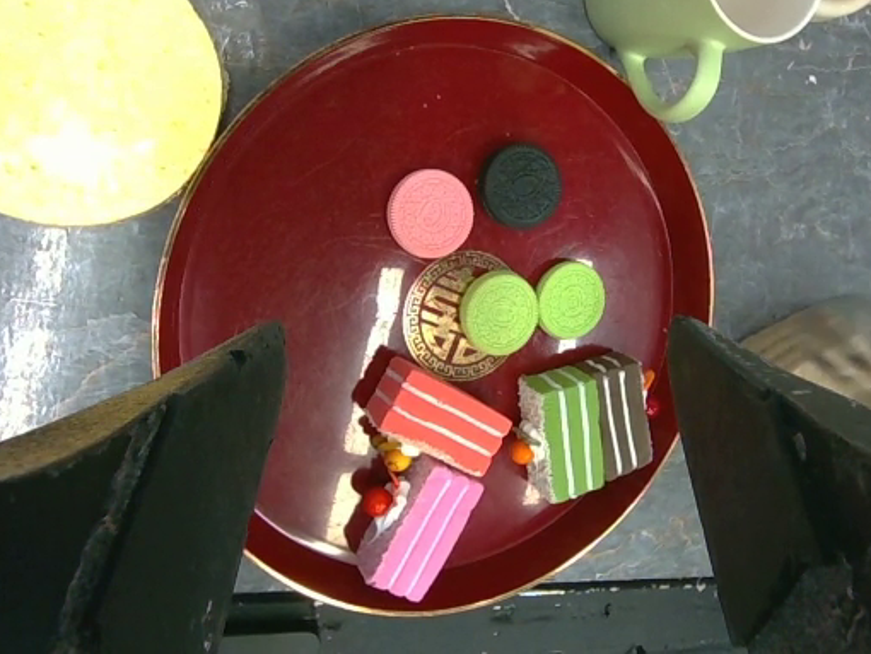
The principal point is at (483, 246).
Could you work out the 3D offset from the gripper's fingertips to the pale yellow disc? Three numbers please, in cm, along the camera axes: x right, y down, z forward.
[-14.5, -8.2, 9.0]
